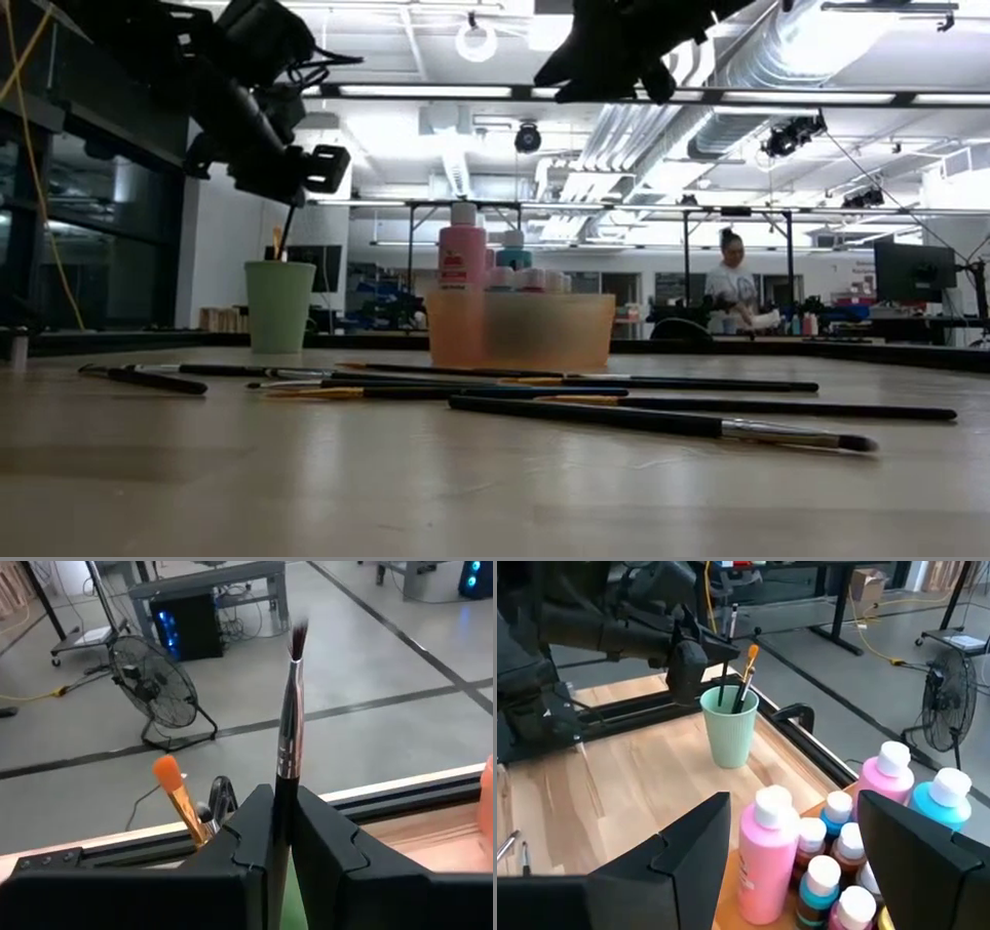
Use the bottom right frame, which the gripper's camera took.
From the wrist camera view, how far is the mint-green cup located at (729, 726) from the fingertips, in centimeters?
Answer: 35.5 cm
